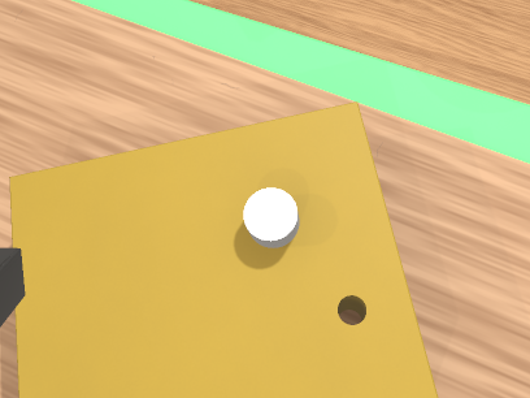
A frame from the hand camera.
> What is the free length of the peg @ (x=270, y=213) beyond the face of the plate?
0.011m.
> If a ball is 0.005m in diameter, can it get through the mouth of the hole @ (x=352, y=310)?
Yes.
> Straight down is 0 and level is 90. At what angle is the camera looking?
17 degrees.
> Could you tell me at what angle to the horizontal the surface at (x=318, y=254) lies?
0 degrees.
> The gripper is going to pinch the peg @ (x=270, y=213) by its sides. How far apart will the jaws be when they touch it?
0.019m.
